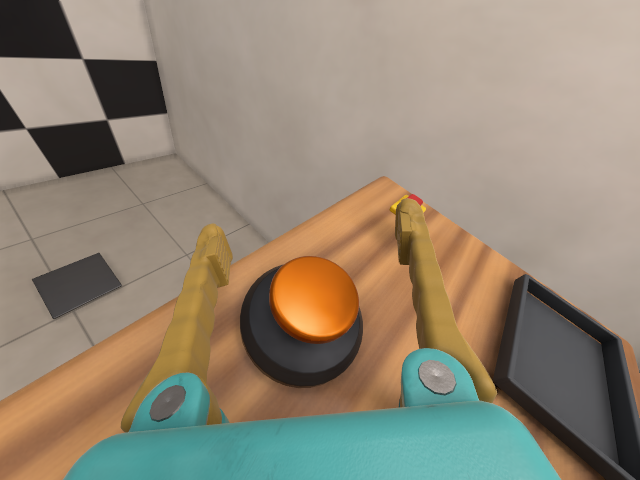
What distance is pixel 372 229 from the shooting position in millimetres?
317

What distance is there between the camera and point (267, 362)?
169 millimetres

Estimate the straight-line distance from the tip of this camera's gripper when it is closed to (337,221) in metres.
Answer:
0.136

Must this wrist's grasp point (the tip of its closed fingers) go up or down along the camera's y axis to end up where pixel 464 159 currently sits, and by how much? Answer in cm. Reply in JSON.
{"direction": "up", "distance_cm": 16.6}

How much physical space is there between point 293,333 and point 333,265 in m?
0.065

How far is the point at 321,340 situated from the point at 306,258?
0.065 m

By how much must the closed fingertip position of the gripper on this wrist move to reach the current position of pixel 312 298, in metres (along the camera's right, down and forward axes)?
(0.002, 0.050, -0.006)

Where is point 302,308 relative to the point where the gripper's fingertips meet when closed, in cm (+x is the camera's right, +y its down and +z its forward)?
(-0.5, 5.6, -1.3)

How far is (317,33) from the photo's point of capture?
582mm

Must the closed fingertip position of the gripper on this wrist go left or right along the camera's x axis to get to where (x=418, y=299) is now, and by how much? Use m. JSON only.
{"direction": "right", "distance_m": 0.050}

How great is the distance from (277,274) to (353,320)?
2.58 inches

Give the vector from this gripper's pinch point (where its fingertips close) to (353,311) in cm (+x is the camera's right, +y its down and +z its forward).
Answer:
(3.2, 6.1, -0.4)

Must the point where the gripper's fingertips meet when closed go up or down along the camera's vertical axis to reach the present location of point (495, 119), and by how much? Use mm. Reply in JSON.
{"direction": "up", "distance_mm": 221}

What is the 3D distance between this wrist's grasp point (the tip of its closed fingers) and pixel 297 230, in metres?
0.105

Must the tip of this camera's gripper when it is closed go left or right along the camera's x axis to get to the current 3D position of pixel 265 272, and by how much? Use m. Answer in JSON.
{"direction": "left", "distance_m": 0.045}

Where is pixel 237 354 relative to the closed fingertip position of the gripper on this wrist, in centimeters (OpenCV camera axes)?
(-5.6, 9.6, 0.3)

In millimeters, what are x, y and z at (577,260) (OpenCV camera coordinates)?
(506, 40, 458)

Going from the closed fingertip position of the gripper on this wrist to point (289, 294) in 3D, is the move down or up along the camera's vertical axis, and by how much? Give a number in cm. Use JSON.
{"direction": "down", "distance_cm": 4.7}

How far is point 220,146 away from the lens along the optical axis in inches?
43.98

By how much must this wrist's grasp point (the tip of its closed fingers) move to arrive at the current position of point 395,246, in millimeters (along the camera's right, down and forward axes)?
(107, 16, 130)
